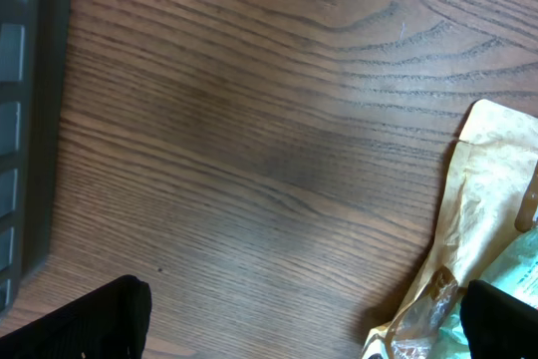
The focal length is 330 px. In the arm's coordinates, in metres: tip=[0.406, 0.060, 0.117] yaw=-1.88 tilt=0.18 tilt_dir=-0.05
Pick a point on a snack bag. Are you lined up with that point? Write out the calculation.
Snack bag: pixel (531, 175)
Where the gripper would land: (308, 180)
Gap right in the image ≈ 0.132 m
Gap up in the image ≈ 0.012 m
Image right, in the arm's axes = (cos(yaw), sin(yaw)) = (cos(-1.88), sin(-1.88)) = (-0.304, -0.953)
Image up, in the arm's axes = (-sin(yaw), cos(yaw)) = (0.953, -0.304)
Move = gap right × image right + gap up × image up = 0.132 × (-0.304, -0.953) + 0.012 × (0.953, -0.304) = (-0.029, -0.129) m
New position = tip + move = (0.406, 0.060) + (-0.029, -0.129) = (0.377, -0.069) m
Length of the move = √((-0.029)² + (-0.129)²) = 0.132 m
Lined up (within 0.02 m)? 0.132 ≥ 0.02, so no
